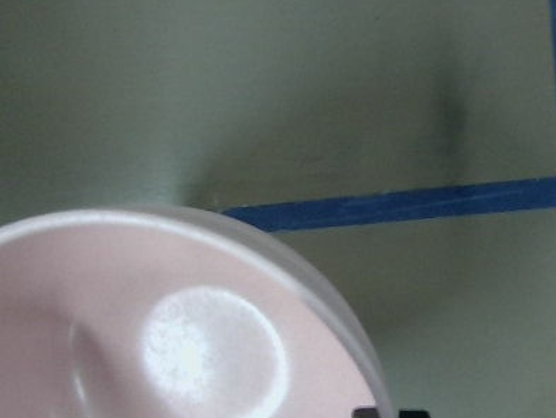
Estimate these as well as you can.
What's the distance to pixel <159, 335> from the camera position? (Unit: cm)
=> Around 20.2 centimeters
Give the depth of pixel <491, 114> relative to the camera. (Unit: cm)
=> Around 19.8 centimeters
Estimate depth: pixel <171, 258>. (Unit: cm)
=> Around 18.3 centimeters
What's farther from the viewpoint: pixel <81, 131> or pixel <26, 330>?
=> Pixel <81, 131>
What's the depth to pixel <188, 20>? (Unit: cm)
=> Around 21.4 centimeters
